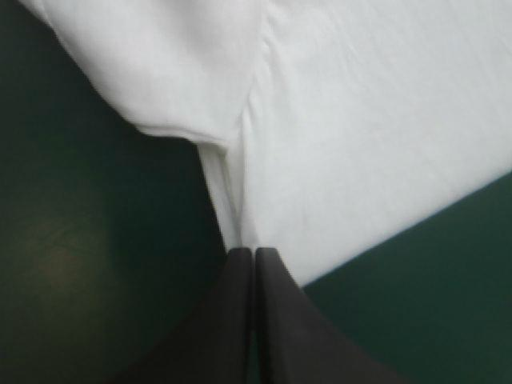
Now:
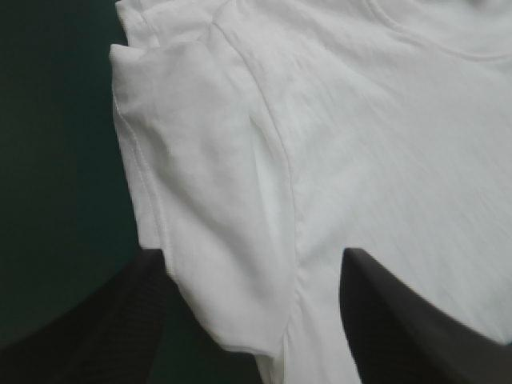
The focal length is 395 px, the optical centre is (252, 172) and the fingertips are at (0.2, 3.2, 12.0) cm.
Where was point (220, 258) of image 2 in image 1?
out of view
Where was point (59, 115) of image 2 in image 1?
out of view
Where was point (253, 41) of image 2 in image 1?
out of view
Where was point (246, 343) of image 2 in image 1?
[178, 121]
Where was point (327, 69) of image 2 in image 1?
out of view
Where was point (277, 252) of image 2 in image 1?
out of view
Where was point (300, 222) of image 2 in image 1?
out of view
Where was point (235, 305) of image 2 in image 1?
[159, 60]
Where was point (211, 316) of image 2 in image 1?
[114, 77]
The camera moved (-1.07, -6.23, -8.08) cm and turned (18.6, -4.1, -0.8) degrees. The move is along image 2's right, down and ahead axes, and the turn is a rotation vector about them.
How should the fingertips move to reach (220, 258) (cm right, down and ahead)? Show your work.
In image 1: out of view, so can't triangulate
Estimated depth ≈ 20.6 cm
Right of the camera = (x − centre x) × depth ÷ focal length = (220 − 252) × 20.6 ÷ 395 = -1.7 cm
Down from the camera = (y − centre y) × depth ÷ focal length = (258 − 172) × 20.6 ÷ 395 = 4.5 cm
Offset = (right, down, depth) − fingertips = (-1.7, 4.5, 20.6) − (0.2, 3.2, 12.0) = (-1.9, 1.3, 8.6) cm
Would the fingertips close on that exact spot? no
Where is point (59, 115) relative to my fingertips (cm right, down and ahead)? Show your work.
In image 1: out of view, so can't triangulate
Estimated depth ≈ 24.8 cm
Right of the camera = (x − centre x) × depth ÷ focal length = (59 − 252) × 24.8 ÷ 395 = -12.1 cm
Down from the camera = (y − centre y) × depth ÷ focal length = (115 − 172) × 24.8 ÷ 395 = -3.6 cm
Offset = (right, down, depth) − fingertips = (-12.1, -3.6, 24.8) − (0.2, 3.2, 12.0) = (-12.3, -6.8, 12.8) cm
Would the fingertips close on that exact spot? no
